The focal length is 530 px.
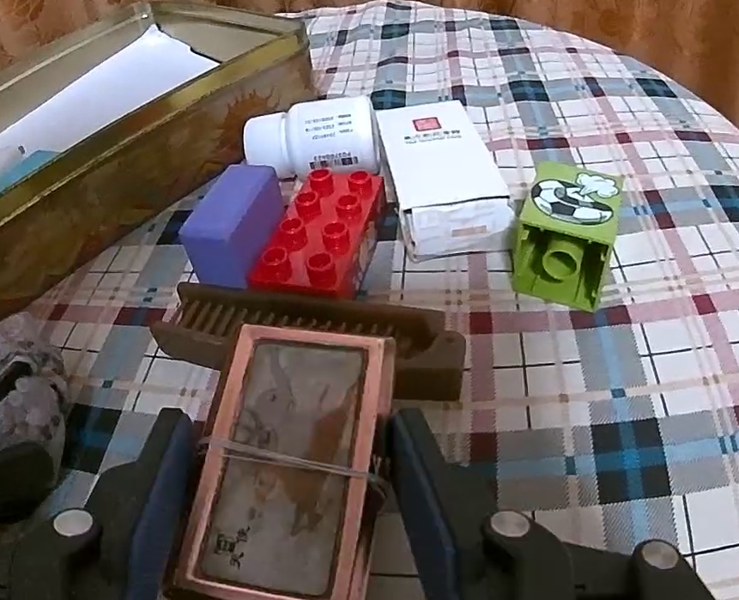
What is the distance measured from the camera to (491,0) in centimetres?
54.2

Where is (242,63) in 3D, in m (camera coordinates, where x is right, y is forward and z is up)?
(-0.058, 0.227, 0.113)

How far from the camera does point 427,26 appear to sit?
0.347 meters

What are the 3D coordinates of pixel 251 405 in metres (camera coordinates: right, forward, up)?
(-0.027, 0.119, -0.025)

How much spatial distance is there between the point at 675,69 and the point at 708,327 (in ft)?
2.165

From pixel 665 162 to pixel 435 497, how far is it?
0.201m

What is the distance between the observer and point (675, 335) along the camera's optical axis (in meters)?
0.151

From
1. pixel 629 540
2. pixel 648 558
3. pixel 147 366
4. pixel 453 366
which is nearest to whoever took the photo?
pixel 648 558

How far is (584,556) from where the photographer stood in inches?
3.04

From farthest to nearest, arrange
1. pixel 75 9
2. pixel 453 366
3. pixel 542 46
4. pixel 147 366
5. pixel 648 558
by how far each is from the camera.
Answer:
1. pixel 75 9
2. pixel 542 46
3. pixel 147 366
4. pixel 453 366
5. pixel 648 558

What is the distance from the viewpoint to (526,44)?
31.3cm

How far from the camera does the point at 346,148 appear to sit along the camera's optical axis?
212 mm

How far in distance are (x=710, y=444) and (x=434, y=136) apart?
5.95 inches

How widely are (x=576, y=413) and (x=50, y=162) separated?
0.684 ft

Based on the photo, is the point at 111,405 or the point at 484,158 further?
the point at 484,158

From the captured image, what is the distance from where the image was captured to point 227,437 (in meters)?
0.113

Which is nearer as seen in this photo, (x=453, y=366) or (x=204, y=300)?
(x=453, y=366)

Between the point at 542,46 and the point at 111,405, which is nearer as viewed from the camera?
the point at 111,405

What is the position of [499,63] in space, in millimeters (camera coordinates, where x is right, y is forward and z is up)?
(85, 298, 145)

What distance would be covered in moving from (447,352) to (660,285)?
8.7 cm

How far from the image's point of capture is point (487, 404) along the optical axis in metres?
0.149

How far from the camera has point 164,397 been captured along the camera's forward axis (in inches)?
6.30

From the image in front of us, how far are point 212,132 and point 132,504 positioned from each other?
0.647 feet
